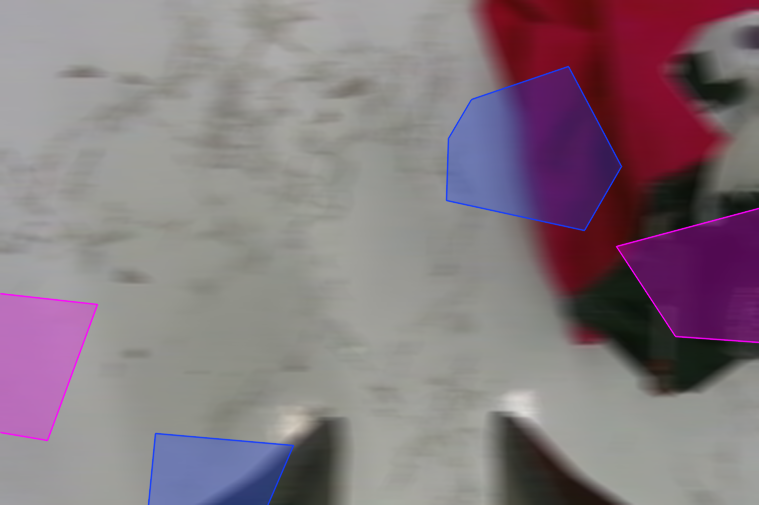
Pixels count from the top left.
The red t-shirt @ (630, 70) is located 36.7 cm from the end effector's fingertips.
